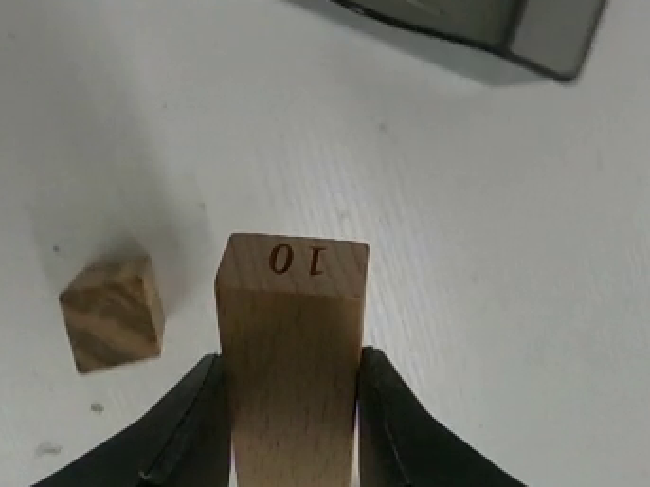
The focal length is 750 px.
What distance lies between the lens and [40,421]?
31.7cm

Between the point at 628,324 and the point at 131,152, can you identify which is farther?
the point at 628,324

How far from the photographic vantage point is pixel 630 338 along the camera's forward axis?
36.2 centimetres

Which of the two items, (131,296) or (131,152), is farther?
(131,152)

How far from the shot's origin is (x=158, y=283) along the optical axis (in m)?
0.319

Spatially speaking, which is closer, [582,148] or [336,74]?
[336,74]

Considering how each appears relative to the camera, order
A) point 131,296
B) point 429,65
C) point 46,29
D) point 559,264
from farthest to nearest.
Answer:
point 559,264 → point 429,65 → point 46,29 → point 131,296

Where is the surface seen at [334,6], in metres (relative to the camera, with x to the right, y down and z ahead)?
(0.004, -0.099, 0.318)

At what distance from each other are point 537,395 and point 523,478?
42mm

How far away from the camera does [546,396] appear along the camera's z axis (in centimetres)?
35.8

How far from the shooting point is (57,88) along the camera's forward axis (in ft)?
0.993

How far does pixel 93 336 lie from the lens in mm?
259

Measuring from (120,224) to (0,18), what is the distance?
0.304ft

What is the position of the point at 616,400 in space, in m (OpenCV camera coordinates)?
(0.143, 0.077, 0.365)

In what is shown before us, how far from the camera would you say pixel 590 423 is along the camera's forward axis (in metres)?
0.364

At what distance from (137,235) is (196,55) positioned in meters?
0.078

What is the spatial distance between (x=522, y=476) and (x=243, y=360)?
26.6cm

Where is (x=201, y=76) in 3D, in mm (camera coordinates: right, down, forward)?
(-51, -69, 312)

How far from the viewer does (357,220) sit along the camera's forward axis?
33.1 cm

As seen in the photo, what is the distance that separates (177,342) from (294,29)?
0.142 metres

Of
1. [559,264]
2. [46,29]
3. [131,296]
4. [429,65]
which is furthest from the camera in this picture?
[559,264]

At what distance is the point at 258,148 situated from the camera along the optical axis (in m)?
0.320

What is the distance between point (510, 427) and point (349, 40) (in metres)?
0.194
